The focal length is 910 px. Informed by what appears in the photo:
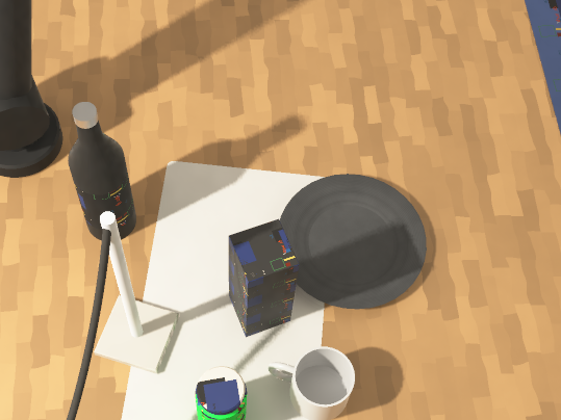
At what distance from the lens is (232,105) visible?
1538 mm

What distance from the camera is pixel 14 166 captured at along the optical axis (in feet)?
4.673

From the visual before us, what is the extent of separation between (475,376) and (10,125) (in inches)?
30.57

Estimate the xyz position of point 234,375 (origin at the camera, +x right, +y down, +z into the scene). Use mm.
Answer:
(-60, 217, 1190)

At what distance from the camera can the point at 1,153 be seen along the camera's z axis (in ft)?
4.700

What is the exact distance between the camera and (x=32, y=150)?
143.8 cm

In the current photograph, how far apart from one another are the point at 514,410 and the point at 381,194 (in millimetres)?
392

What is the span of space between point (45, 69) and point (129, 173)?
0.253 m

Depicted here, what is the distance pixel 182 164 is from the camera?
147.9 cm

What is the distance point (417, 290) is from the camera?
139.4 cm

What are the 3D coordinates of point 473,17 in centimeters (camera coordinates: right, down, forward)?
(35.6, -35.7, 165.7)

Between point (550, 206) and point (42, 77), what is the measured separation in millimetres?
876

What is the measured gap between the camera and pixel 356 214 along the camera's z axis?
4.746 ft

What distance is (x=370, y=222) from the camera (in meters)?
1.441

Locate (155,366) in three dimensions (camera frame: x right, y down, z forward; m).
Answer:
(-0.178, 0.223, 1.304)

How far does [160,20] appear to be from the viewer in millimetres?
1616
